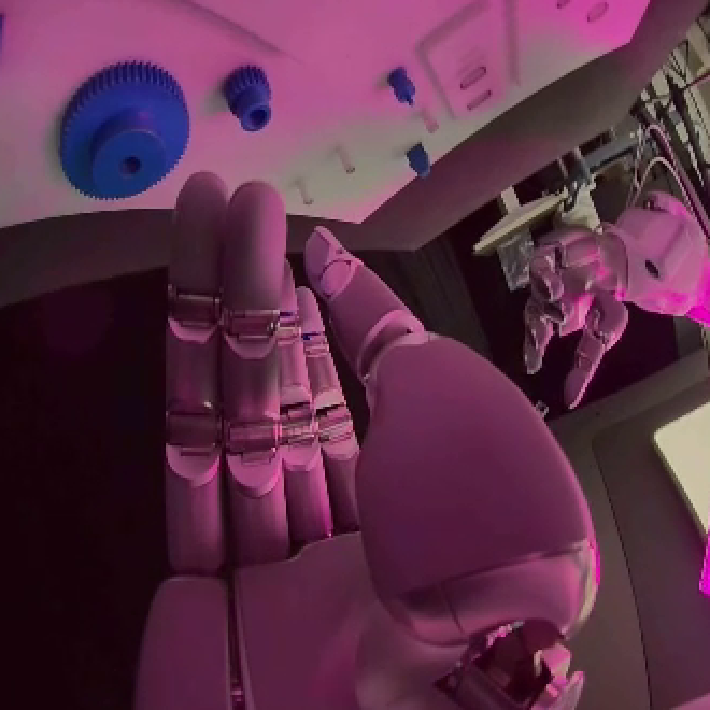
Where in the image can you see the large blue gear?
[121,132]

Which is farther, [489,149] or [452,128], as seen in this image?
[489,149]

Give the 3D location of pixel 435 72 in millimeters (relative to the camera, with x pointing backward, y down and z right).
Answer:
(-157, -155, 51)

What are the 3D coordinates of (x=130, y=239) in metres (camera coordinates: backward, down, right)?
(-0.165, -0.064, -0.159)

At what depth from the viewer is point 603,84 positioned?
0.777 ft

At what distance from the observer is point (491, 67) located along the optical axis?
166 mm

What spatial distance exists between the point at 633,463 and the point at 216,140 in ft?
9.27

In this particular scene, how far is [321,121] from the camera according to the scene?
170 millimetres

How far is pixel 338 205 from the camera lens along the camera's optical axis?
0.994 feet

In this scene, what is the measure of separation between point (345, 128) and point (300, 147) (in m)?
0.04

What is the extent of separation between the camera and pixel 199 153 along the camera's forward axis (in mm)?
138

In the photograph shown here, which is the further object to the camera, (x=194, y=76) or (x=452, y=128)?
(x=452, y=128)

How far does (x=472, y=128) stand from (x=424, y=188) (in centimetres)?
11.8

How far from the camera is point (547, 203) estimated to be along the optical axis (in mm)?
1223

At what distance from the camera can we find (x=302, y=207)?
0.872 ft

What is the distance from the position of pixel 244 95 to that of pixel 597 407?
11.062 ft

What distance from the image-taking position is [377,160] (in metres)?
0.25

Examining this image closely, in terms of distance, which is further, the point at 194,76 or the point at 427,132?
the point at 427,132
